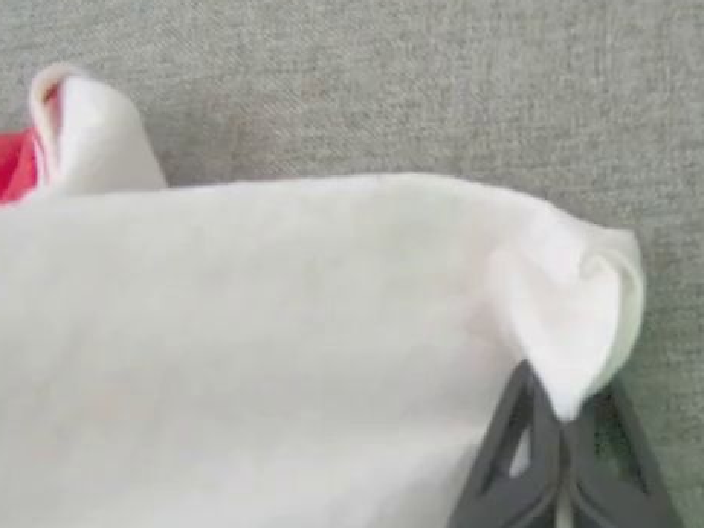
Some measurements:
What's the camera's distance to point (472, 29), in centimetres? 13.2
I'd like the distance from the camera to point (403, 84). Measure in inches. 5.2
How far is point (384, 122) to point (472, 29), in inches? 0.9
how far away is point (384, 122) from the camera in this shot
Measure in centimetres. 13.1
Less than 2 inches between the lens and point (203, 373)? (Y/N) N.
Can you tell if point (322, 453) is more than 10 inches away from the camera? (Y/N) N.
